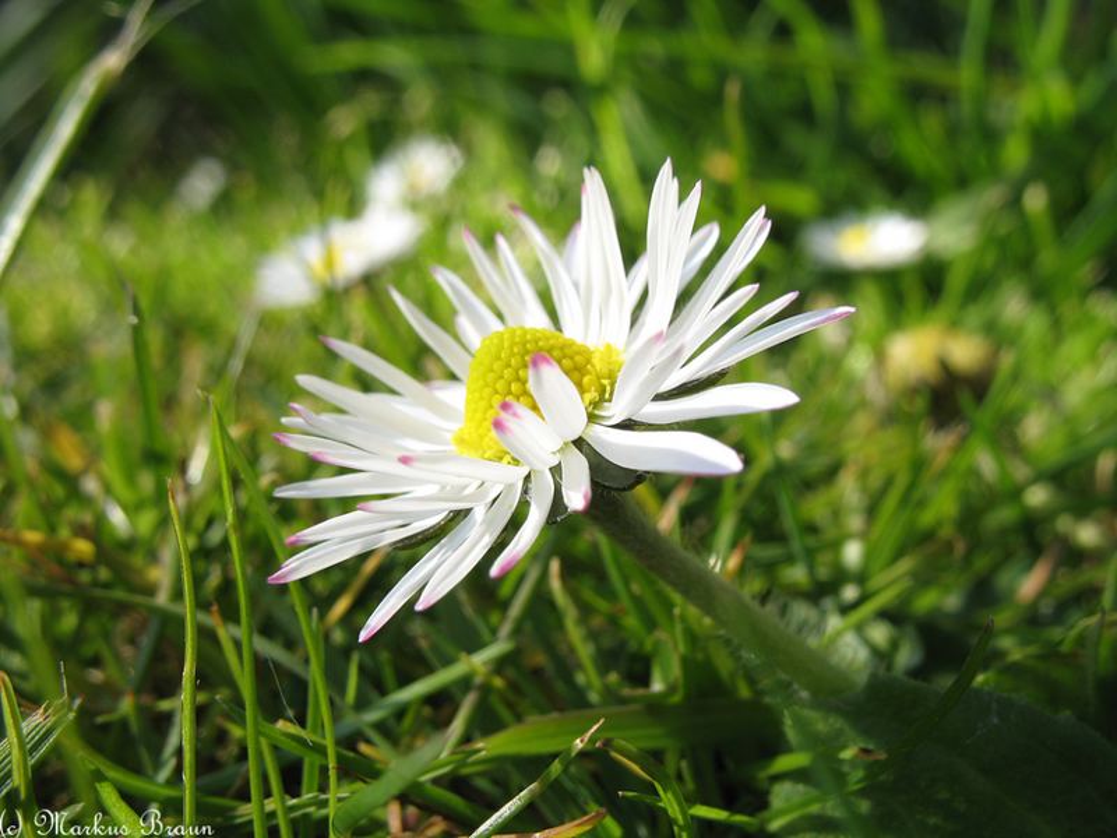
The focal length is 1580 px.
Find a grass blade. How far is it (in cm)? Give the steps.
Position in the image: (300, 612)
Edges: (222, 428), (331, 819)
Size in the image = sqrt((331 - 222)**2 + (819 - 428)**2) = 406 px
Real size ~ 1.7 cm
Distance = focal length * real size / size in the image = 1580 * 1.7 / 406 = 6.6 cm
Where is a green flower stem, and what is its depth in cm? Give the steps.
Position in the image: (716, 598)
Edges: (594, 500), (842, 693)
Size in the image = sqrt((842 - 594)**2 + (693 - 500)**2) = 314 px
Real size ~ 1.2 cm
Distance = focal length * real size / size in the image = 1580 * 1.2 / 314 = 6.0 cm
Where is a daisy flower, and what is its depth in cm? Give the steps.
Position in the image: (538, 393)
Edges: (274, 577), (768, 229)
Size in the image = sqrt((768 - 274)**2 + (577 - 229)**2) = 604 px
Real size ~ 2.3 cm
Distance = focal length * real size / size in the image = 1580 * 2.3 / 604 = 6.0 cm
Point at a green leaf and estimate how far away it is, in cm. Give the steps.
Position in the image: (644, 726)
Edges: (485, 738), (775, 721)
Size in the image = sqrt((775 - 485)**2 + (738 - 721)**2) = 290 px
Real size ~ 1.2 cm
Distance = focal length * real size / size in the image = 1580 * 1.2 / 290 = 6.5 cm
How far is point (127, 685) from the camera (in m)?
0.073
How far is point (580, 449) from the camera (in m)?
0.059
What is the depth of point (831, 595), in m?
0.080
